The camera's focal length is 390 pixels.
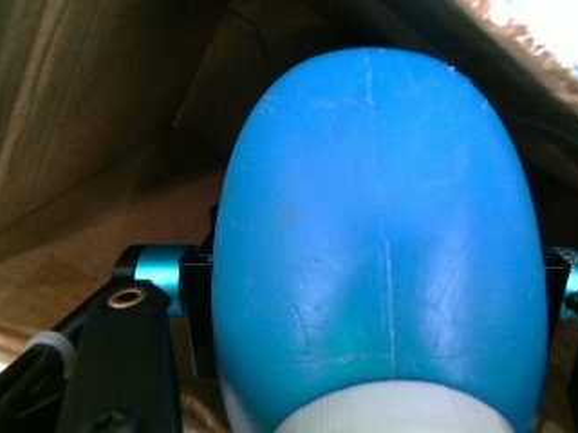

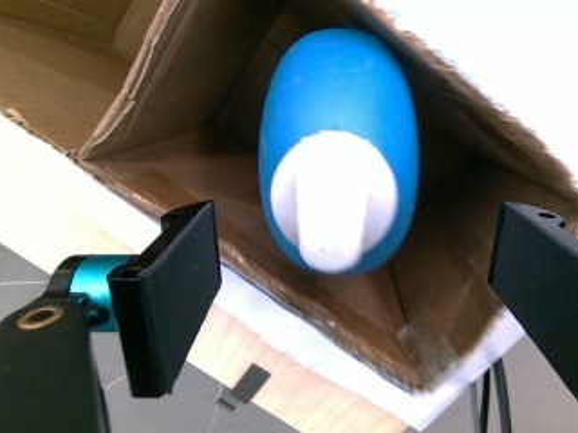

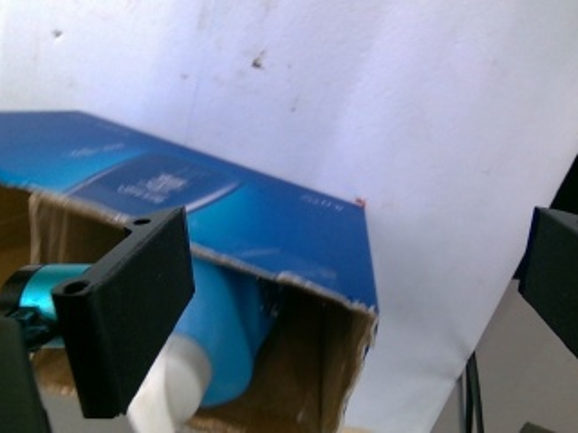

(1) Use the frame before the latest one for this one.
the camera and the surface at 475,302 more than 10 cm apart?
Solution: Yes
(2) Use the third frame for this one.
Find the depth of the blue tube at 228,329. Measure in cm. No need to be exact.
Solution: 17 cm
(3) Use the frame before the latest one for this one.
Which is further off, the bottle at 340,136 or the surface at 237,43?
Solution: The surface at 237,43
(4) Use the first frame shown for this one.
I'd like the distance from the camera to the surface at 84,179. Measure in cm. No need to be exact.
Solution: 13 cm
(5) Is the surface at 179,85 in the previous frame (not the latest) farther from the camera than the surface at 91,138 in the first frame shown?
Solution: Yes
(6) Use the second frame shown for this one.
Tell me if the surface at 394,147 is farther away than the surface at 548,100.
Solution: No
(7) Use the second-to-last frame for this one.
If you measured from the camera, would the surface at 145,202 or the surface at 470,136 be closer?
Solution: The surface at 145,202
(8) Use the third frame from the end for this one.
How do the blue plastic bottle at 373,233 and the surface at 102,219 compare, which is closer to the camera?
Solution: The blue plastic bottle at 373,233
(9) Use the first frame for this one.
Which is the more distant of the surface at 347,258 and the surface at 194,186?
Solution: The surface at 194,186
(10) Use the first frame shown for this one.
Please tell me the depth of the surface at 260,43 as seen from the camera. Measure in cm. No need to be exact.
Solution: 21 cm
